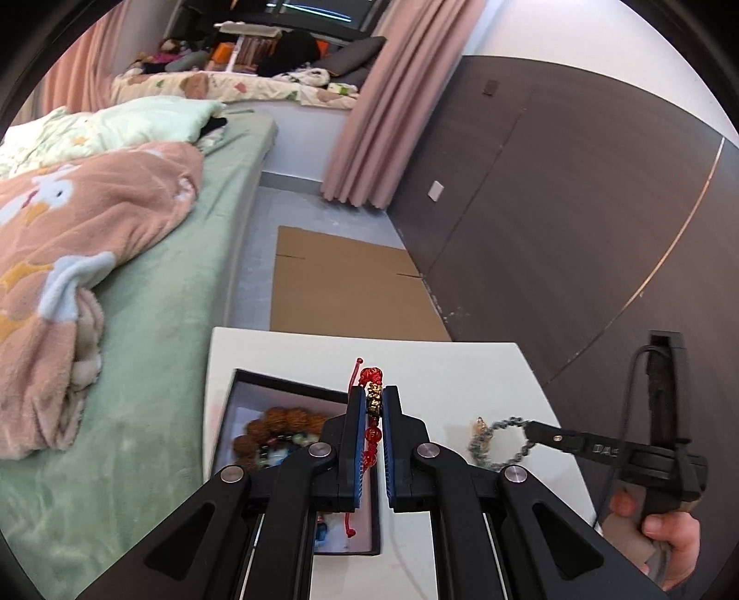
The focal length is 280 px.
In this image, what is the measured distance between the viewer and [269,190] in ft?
4.786

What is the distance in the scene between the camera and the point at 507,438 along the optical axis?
29.9 centimetres

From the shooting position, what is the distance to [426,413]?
0.287 m

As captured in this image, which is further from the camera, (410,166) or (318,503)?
(410,166)

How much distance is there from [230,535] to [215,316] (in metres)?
0.332

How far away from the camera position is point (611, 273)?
0.532 meters

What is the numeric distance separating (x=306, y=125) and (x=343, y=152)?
0.285 m

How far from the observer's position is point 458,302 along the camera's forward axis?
3.592 ft

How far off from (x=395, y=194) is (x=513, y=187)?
3.129 feet

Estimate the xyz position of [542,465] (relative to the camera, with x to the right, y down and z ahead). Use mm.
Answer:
(219, 185, 283)

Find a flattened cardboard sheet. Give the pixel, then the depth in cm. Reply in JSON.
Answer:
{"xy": [347, 286], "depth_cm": 110.9}

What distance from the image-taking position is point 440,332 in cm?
112.5

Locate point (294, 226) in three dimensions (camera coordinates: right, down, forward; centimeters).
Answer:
(-37.2, -45.4, 128.2)

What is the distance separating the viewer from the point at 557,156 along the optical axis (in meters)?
0.660

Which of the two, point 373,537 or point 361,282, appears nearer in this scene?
point 373,537

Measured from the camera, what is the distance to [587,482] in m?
0.501

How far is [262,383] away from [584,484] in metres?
0.435

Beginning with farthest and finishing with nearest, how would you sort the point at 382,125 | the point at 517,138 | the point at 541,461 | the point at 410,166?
the point at 410,166 → the point at 382,125 → the point at 517,138 → the point at 541,461

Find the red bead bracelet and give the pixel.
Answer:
(373, 406)

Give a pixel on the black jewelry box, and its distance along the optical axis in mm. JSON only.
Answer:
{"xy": [296, 388], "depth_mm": 195}
